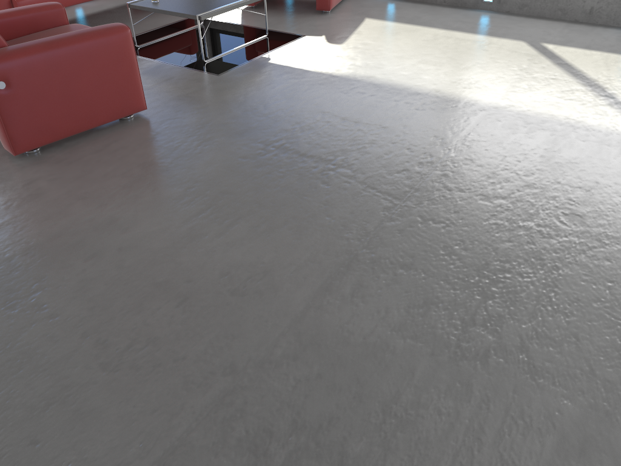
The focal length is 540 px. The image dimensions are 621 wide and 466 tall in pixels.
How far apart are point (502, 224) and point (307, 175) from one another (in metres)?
1.19

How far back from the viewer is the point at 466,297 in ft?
8.00

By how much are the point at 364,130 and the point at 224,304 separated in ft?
6.36

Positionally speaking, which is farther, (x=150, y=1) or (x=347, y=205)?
(x=150, y=1)

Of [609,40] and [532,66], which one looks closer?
[532,66]

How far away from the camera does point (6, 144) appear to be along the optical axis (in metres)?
3.51

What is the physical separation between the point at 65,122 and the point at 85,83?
298 mm

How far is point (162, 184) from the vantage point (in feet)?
10.8

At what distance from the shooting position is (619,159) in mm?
3451

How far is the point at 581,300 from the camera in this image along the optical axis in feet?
7.93

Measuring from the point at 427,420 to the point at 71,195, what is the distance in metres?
2.41

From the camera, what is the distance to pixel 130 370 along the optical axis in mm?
2131

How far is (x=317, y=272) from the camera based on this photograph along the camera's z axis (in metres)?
2.60

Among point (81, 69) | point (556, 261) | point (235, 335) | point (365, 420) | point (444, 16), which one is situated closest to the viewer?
point (365, 420)

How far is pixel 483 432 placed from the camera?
6.18 ft

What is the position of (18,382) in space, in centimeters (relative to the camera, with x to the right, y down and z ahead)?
(-114, 58, 209)

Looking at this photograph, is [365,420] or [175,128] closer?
[365,420]

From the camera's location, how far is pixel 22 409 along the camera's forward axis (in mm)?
1991

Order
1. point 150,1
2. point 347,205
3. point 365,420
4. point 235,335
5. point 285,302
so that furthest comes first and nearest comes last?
1. point 150,1
2. point 347,205
3. point 285,302
4. point 235,335
5. point 365,420

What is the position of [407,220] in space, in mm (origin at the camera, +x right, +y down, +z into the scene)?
(532, -68, 2939)

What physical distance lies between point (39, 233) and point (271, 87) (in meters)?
2.37

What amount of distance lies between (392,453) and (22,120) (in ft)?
10.1

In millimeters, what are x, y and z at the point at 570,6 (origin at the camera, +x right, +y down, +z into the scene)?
(2907, -2533, 6015)
